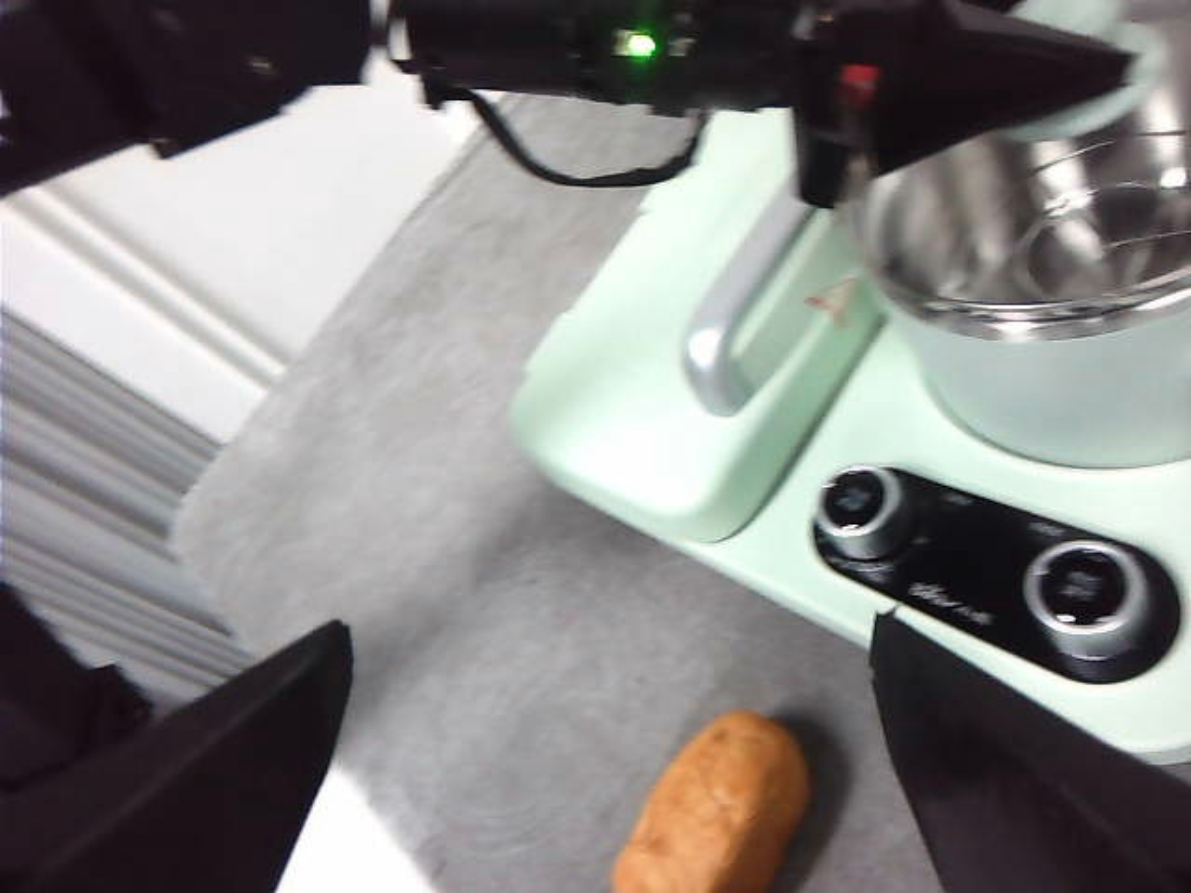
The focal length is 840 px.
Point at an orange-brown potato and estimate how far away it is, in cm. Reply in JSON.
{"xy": [717, 834], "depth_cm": 31.5}
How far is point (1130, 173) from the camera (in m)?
0.293
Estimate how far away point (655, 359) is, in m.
0.411
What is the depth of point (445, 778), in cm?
46.4
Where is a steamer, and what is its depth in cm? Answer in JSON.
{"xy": [1043, 279], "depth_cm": 31.2}
